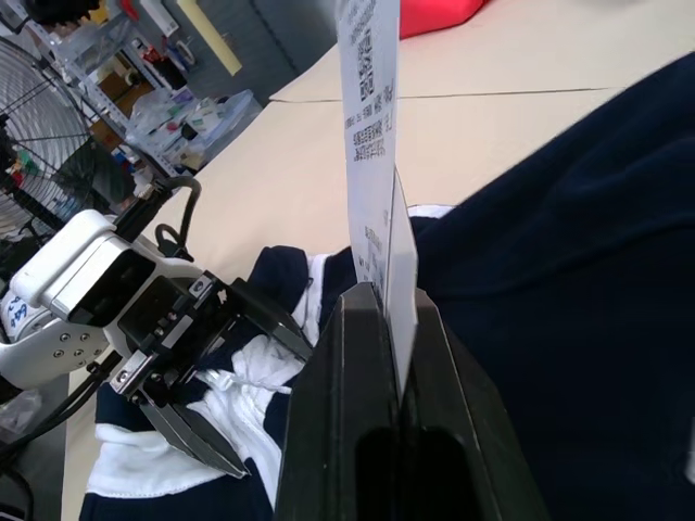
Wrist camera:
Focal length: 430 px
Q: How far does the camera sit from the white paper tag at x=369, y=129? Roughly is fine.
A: I'd estimate 9 cm.
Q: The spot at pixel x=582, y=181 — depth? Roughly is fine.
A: 17 cm, roughly.
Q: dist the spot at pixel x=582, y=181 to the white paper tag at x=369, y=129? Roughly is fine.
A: I'd say 12 cm.
